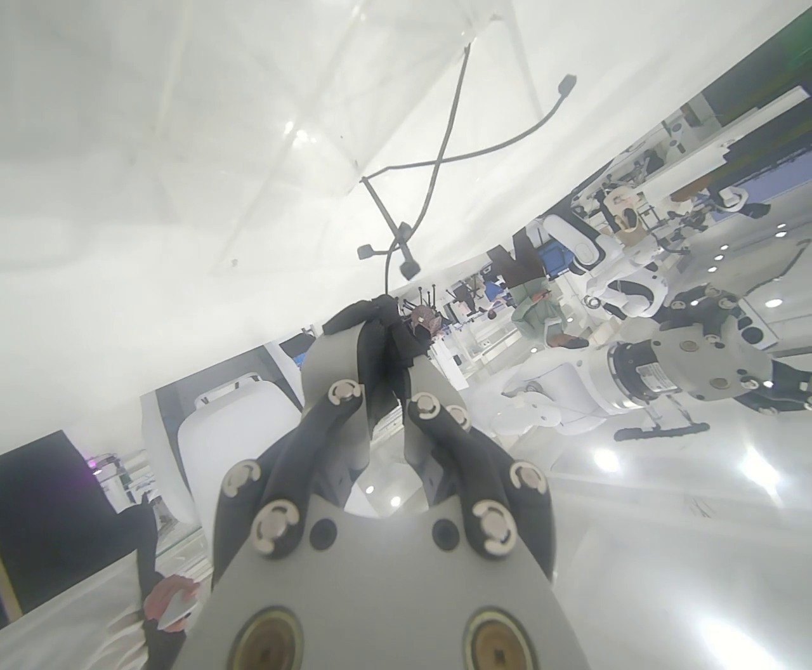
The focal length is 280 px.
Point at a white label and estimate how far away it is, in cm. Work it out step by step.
Location: (652, 375)
Edge pixels: (645, 365), (665, 391)
Size in pixels = √((665 - 645)² + (391 - 365)²) = 33 px
Physical size ≈ 3.0 cm
Distance = focal length · physical size / size in pixels = 280 · 3.0 / 33 = 25.5 cm
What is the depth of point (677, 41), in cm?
19.7
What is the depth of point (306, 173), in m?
0.130
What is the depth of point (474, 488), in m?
0.066
